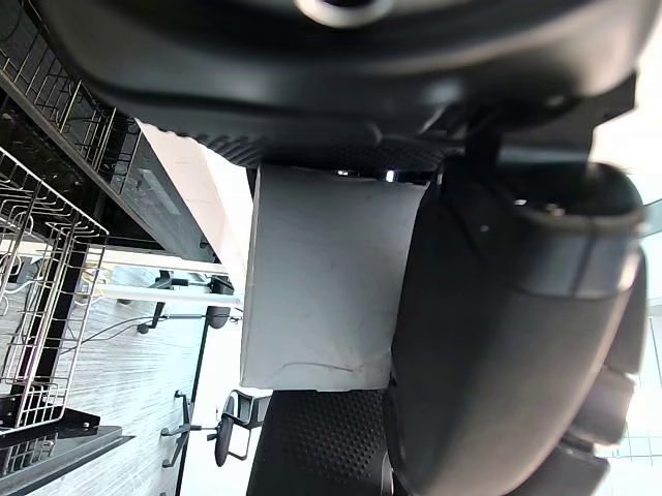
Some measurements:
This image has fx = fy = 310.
> Report the depth value at the spot at pixel [418, 251]. In mm, please.
62
> does the spot at pixel [386, 169] sit closer to the lens than the spot at pixel [213, 180] does
Yes
> Tell me how far it is between the spot at pixel [386, 169] and the spot at pixel [421, 257]. In mm, please.
28
> the depth at the spot at pixel [299, 399]? In mm, please.
80
> camera to the spot at pixel [405, 452] distance pls
In mm, please.
65
> Looking at this photo, what's the depth of the spot at pixel [421, 257]? In mm, please.
61
> Let me know the depth of the spot at pixel [289, 191]. In mm, please.
77
